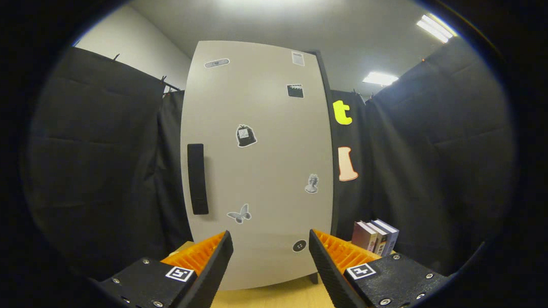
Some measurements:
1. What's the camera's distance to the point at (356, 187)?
1.193 m
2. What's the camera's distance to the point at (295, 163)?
0.336 m
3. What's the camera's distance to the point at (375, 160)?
1.208 m
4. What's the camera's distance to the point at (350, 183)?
1.207 m
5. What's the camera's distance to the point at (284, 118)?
0.335 m
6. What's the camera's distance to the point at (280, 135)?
0.328 m
